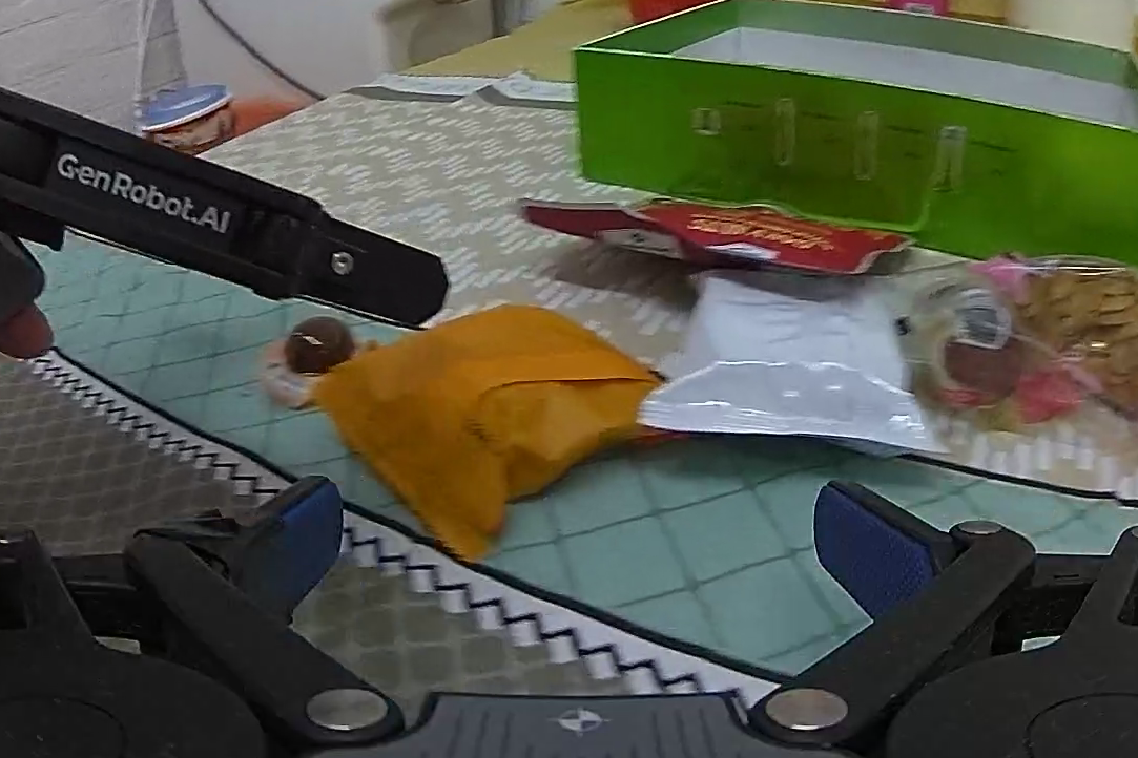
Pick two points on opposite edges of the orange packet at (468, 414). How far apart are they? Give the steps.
Real size ≈ 7.1 cm
Edge pixels: (382, 480), (583, 328)
Apparent size = √((583 − 382)² + (480 − 328)²) = 252 px
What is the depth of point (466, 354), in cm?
21.1
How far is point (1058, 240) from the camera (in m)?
0.276
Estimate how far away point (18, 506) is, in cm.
19.7
